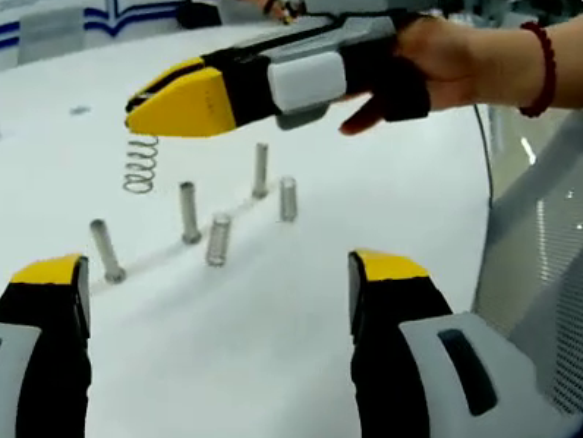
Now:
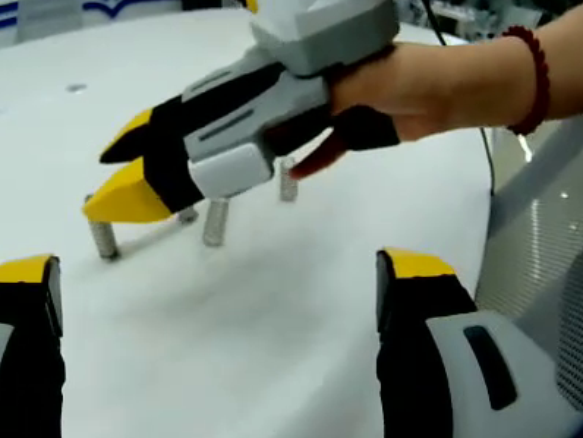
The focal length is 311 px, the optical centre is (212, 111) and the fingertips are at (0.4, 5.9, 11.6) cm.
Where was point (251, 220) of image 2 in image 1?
[253, 239]
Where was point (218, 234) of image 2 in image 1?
[221, 254]
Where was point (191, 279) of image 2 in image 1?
[195, 297]
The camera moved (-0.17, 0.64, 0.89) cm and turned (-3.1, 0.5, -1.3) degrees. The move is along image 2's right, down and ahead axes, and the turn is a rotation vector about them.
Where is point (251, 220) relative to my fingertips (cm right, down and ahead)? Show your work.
Match in image 1: (253, 239)
Lens distortion: small
With the camera's turn undone = (253, 239) rotated by (3.1, -0.5, 1.3) degrees = (247, 220)
Parallax in x = 247 − 251 = -4 px, too small to triangulate
Depth ≈ 24.6 cm
Right of the camera ≈ 3.2 cm
Down from the camera ≈ 9.1 cm
Offset = (right, down, depth) − fingertips = (3.2, 9.1, 24.6) − (0.4, 5.9, 11.6) = (2.8, 3.2, 13.0) cm
If I closed now, would that point be between the fingertips? no
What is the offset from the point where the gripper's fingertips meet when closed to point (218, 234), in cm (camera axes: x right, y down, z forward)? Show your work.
Match in image 1: (221, 254)
Lens distortion: small
With the camera's turn undone = (221, 254) rotated by (3.1, -0.5, 1.3) degrees = (215, 234)
Parallax in x = 215 − 218 = -3 px, too small to triangulate
Depth ≈ 22.7 cm
Right of the camera ≈ 0.5 cm
Down from the camera ≈ 9.5 cm
Offset = (right, down, depth) − fingertips = (0.5, 9.5, 22.7) − (0.4, 5.9, 11.6) = (0.1, 3.6, 11.1) cm
If I closed now, would that point be between the fingertips? no
